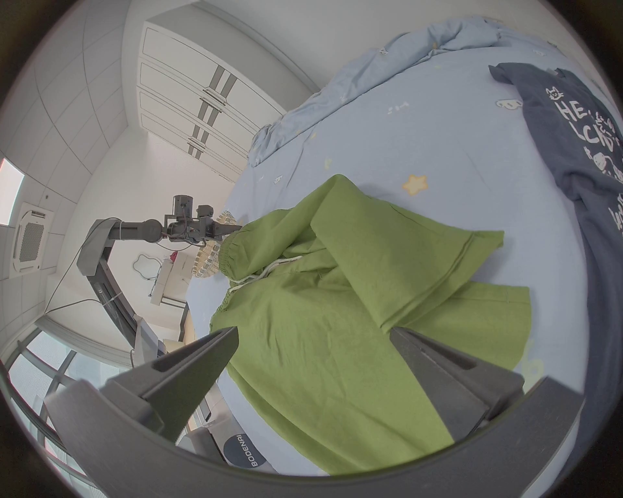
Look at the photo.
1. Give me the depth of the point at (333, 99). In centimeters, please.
48.3cm.
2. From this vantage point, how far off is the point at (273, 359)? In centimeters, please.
20.0cm.
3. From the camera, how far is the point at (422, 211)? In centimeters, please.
16.7cm.
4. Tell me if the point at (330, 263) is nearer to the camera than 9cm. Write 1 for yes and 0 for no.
0
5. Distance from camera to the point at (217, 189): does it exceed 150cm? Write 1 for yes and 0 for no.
1
